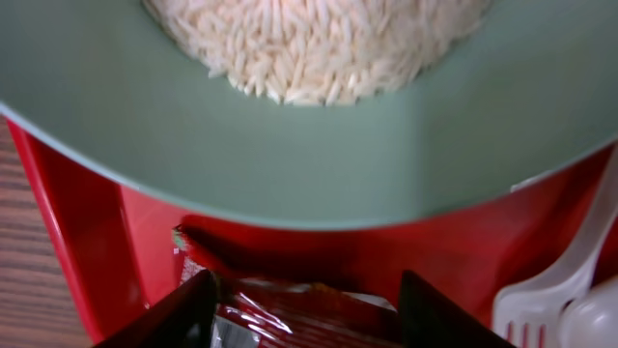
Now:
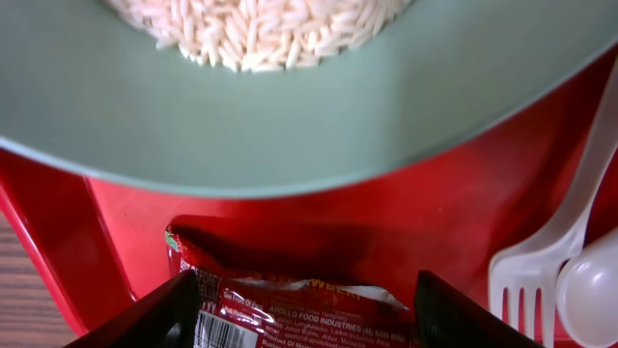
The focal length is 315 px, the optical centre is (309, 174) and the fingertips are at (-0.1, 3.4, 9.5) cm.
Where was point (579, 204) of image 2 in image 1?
[586, 250]
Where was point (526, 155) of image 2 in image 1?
[537, 200]
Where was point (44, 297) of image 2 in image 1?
[58, 295]
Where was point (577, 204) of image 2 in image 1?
[584, 250]
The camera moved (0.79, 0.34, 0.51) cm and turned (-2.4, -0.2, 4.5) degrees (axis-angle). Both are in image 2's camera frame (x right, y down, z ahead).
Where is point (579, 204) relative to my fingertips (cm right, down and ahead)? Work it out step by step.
In image 1: (586, 250)
Lens distortion: small
Without the rotation = (586, 250) rotated by (2.4, 0.2, -4.5) degrees = (590, 215)
Parallax in x = 590 - 579 = 11 px
Pixels from centre = 590 - 309 = 281 px
Depth = (focal length * move right - pixels from centre * move ahead) / parallax = (315 * 0.79 - 281 * 0.51) / 11 = (248.85 - 143.31) / 11 = 105.54 / 11 = 9.6 cm
Right of the camera = (x - centre x) * depth / focal length = (579 - 309) * 9.6 / 315 = 8.2 cm
Down from the camera = (y - centre y) * depth / focal length = (204 - 174) * 9.6 / 315 = 0.9 cm
From the fingertips = (right, down, depth) - fingertips = (8.2, 0.9, 9.6) - (-0.1, 3.4, 9.5) = (8.3, -2.5, 0.1) cm
Between the fingers? no
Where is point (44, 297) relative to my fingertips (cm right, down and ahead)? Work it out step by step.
In image 1: (58, 295)
Lens distortion: small
Without the rotation = (58, 295) rotated by (2.4, 0.2, -4.5) degrees = (73, 299)
Parallax in x = 73 - 44 = 29 px
Pixels from centre = 73 - 309 = -236 px
Depth = (focal length * move right - pixels from centre * move ahead) / parallax = (315 * 0.79 - (-236) * 0.51) / 29 = (248.85 - (-120.36)) / 29 = 369.21 / 29 = 12.7 cm
Right of the camera = (x - centre x) * depth / focal length = (44 - 309) * 12.7 / 315 = -10.7 cm
Down from the camera = (y - centre y) * depth / focal length = (297 - 174) * 12.7 / 315 = 5.0 cm
From the fingertips = (right, down, depth) - fingertips = (-10.7, 5.0, 12.7) - (-0.1, 3.4, 9.5) = (-10.6, 1.6, 3.2) cm
Between the fingers? no
